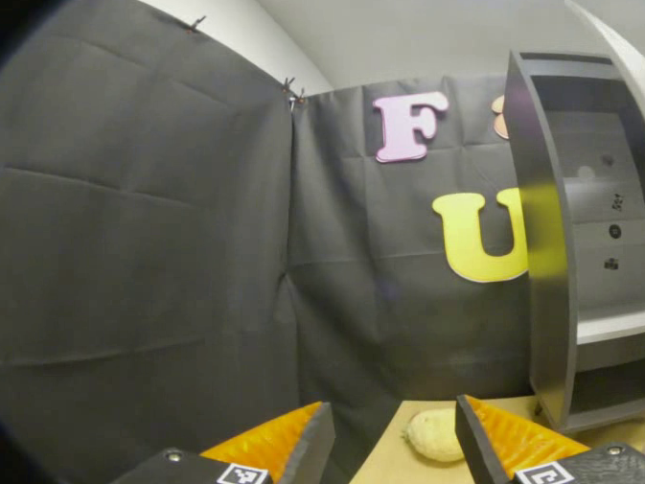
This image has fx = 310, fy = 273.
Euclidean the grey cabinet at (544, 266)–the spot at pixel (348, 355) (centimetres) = 68.9
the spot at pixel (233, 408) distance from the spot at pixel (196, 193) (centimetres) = 65.3
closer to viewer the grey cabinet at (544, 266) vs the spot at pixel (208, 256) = grey cabinet at (544, 266)
